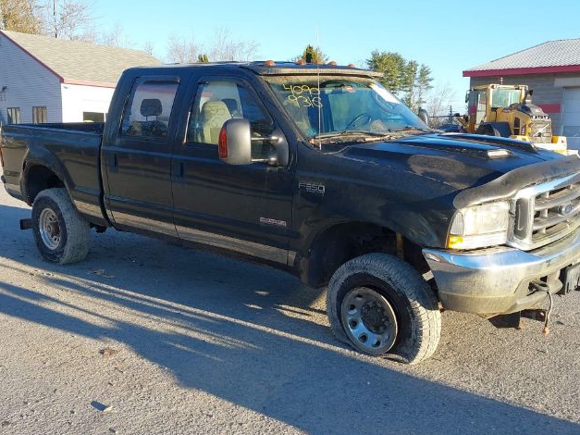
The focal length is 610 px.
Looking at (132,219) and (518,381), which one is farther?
(132,219)

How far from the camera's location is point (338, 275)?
14.2 feet

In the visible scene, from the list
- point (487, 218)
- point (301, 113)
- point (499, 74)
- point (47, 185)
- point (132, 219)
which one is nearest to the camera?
point (487, 218)

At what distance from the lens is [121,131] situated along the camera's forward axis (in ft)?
19.1

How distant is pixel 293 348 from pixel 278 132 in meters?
1.58

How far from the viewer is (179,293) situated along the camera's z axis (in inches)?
228

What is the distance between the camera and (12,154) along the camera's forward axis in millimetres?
7264

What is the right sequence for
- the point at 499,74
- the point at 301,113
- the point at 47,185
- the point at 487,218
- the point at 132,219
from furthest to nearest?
1. the point at 499,74
2. the point at 47,185
3. the point at 132,219
4. the point at 301,113
5. the point at 487,218

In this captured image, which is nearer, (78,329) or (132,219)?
(78,329)

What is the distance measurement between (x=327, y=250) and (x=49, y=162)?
142 inches

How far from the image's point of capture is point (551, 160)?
13.9 ft

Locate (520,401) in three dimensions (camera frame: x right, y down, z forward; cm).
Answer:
(138, 110, 361)

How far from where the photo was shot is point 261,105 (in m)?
4.72

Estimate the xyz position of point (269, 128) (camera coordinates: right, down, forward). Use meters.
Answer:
(-0.15, -0.67, 4.65)

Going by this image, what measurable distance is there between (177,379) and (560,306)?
3342mm

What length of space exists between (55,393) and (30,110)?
33.5m

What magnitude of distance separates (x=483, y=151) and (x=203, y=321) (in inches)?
100

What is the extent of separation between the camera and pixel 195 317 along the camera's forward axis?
16.7 ft

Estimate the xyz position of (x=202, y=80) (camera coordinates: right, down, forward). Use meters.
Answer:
(-0.73, -1.14, 5.20)

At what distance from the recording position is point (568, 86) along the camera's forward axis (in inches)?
1002

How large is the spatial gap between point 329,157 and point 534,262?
151 centimetres

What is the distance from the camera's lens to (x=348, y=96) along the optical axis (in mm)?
5136

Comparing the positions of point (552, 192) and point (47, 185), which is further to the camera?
point (47, 185)
